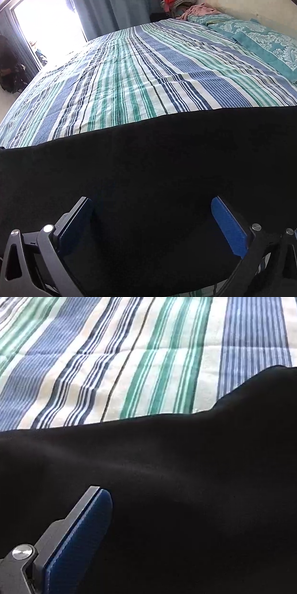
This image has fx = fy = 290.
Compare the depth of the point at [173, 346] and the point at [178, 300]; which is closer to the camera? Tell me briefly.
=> It's the point at [173, 346].
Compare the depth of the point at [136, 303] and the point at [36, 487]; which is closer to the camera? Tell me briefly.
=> It's the point at [36, 487].
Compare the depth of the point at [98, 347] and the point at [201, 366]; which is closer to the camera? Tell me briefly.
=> It's the point at [201, 366].
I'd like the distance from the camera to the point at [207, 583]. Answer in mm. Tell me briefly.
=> The point at [207, 583] sits about 115 millimeters away.
